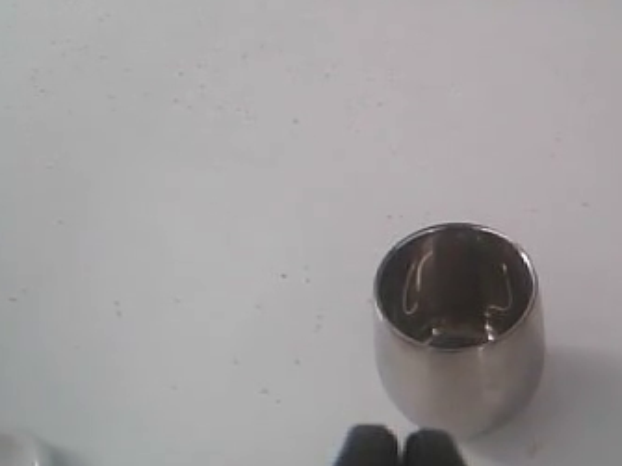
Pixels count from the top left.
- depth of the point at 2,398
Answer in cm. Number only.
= 46.2
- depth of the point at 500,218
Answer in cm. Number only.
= 49.8
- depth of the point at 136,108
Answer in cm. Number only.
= 61.2
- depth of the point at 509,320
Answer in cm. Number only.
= 38.4
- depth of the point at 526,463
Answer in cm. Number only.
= 39.3
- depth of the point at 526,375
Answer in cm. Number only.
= 37.6
